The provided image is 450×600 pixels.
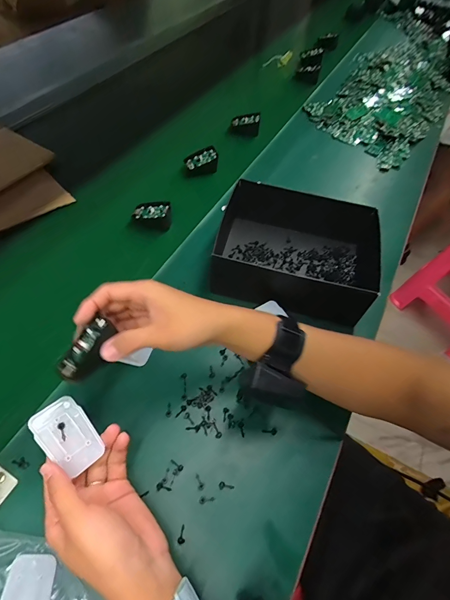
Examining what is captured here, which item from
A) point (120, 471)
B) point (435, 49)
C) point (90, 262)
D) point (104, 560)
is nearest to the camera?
point (104, 560)

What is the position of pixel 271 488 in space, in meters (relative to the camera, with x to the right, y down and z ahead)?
(0.053, 0.217, 0.389)

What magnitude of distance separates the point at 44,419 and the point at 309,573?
43.8 cm

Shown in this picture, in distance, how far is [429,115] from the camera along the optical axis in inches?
41.21

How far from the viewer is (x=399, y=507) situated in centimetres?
52.5

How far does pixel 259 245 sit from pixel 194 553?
0.446 m

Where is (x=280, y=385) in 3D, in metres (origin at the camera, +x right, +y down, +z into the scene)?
(0.059, 0.090, 0.358)

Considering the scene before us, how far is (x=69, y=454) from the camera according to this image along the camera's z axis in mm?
316

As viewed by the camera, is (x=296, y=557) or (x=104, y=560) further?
(x=296, y=557)

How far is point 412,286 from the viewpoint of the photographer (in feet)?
4.608

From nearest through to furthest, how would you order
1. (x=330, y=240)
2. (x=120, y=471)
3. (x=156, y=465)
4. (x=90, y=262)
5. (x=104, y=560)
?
1. (x=104, y=560)
2. (x=120, y=471)
3. (x=156, y=465)
4. (x=330, y=240)
5. (x=90, y=262)

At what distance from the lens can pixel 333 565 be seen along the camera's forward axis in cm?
48.9

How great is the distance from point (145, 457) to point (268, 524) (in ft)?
0.510

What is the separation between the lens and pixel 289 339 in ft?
1.208

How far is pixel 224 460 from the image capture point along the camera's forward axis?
0.400m

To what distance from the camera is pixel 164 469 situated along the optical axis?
0.389 metres

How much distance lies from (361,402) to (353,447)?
256mm

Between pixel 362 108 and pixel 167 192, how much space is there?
74.2 centimetres

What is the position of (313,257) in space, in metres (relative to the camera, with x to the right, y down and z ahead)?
(0.151, -0.074, 0.586)

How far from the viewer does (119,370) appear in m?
0.444

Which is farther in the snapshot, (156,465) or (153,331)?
(156,465)

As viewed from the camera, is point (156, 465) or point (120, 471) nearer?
point (120, 471)

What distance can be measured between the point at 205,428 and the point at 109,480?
0.123 metres
